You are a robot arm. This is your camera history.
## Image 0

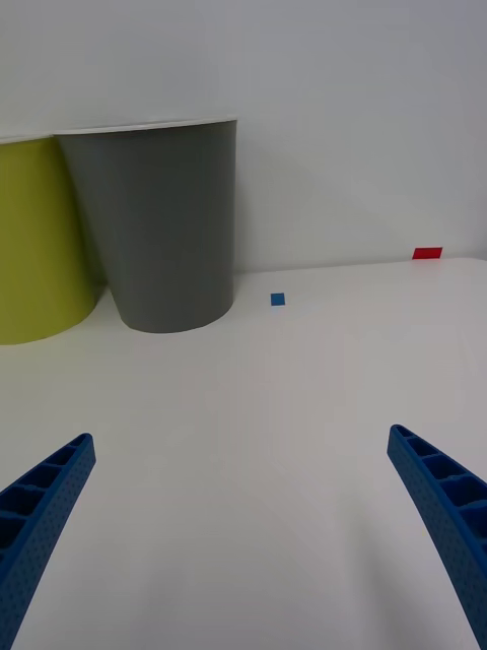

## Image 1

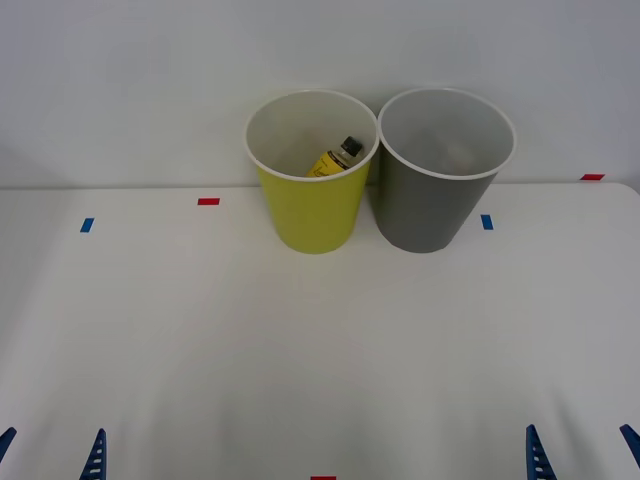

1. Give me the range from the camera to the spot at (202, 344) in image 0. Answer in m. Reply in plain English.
0.461m from the camera.
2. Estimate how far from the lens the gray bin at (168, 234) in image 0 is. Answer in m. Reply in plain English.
0.423m or so.
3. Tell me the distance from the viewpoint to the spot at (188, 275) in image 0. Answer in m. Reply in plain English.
The spot at (188, 275) in image 0 sits about 0.457m away.
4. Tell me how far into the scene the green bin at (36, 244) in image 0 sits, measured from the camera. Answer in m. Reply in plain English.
Depth: 0.451m.
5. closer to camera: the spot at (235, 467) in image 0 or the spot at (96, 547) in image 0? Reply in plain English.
It's the spot at (96, 547) in image 0.
